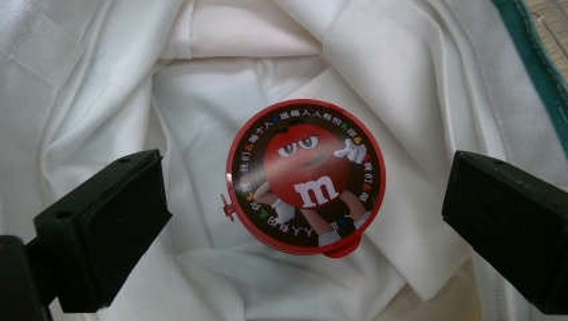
Operator: What is the distance between the red round-lidded tub at (x=306, y=177) and the white cloth bag at (x=402, y=100), measured point to point? Tell me briefly.
Robot: I get 3.7 in.
Operator: Compute the depth of the spot at pixel (x=482, y=147) in camera coordinates. Tell me briefly.
Robot: Around 5.2 in.
Operator: Please report the distance between the lens and the white cloth bag at (x=402, y=100). Tell me briefly.
Robot: Roughly 6.8 in.
